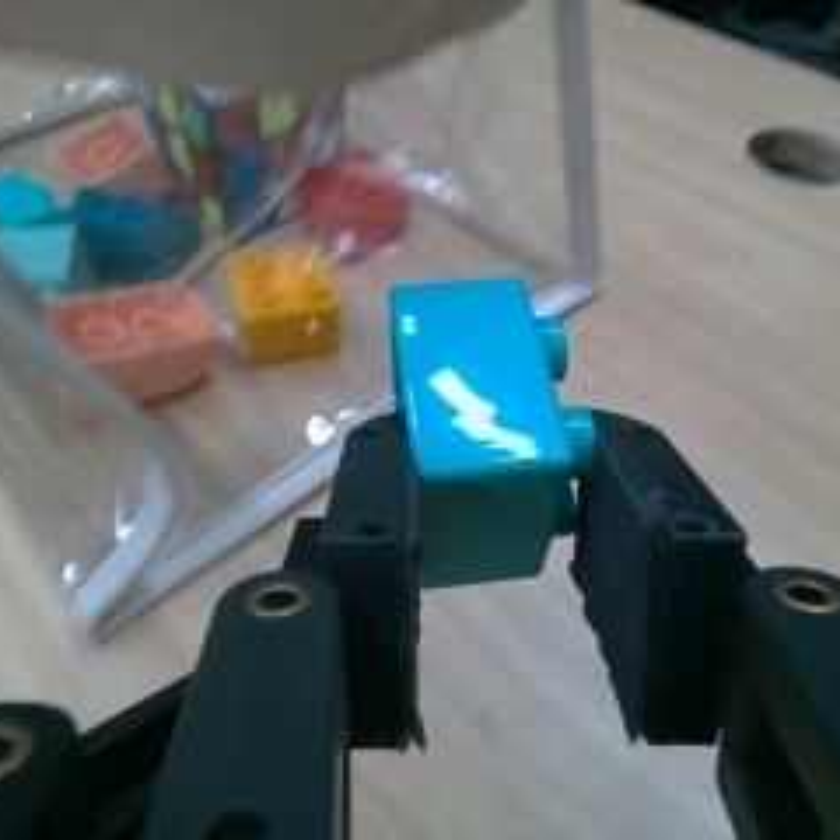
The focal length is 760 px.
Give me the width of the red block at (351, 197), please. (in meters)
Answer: Approximately 0.039 meters
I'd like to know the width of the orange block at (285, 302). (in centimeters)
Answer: Approximately 3.1 centimeters
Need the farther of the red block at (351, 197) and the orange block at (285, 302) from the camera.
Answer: The red block
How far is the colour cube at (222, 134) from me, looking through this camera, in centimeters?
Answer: Approximately 26.0 centimeters
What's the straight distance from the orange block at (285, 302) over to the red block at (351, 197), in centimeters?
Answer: Approximately 6.9 centimeters
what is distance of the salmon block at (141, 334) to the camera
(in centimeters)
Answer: Approximately 23.1 centimeters
